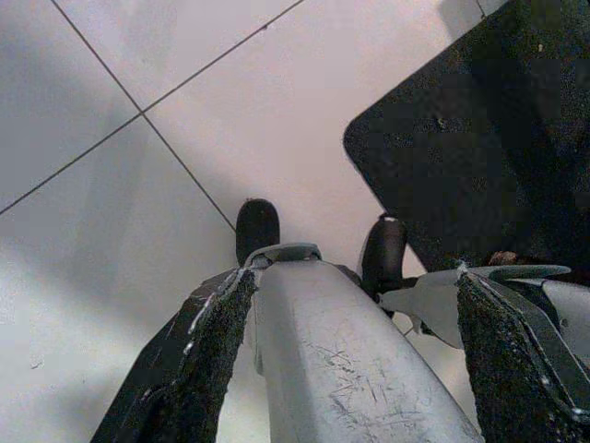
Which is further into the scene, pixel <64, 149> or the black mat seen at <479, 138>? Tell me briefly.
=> The black mat seen at <479, 138>, by depth.
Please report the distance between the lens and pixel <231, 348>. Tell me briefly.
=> Roughly 10.2 cm.
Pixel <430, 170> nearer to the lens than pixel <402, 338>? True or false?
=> False
